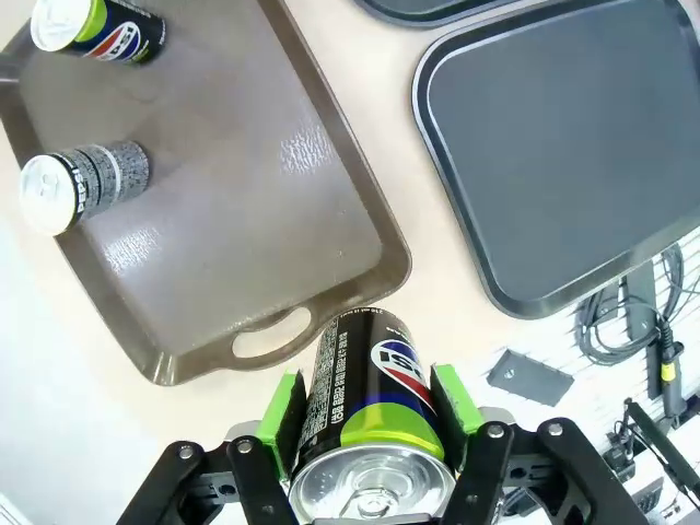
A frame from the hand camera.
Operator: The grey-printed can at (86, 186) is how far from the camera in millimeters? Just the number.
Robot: 202
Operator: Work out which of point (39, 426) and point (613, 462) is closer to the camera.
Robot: point (39, 426)
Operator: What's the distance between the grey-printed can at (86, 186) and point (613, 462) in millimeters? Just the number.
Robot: 939
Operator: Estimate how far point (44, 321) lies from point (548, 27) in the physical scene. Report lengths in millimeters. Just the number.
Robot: 594
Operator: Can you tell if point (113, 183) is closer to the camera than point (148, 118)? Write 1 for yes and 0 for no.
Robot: 1
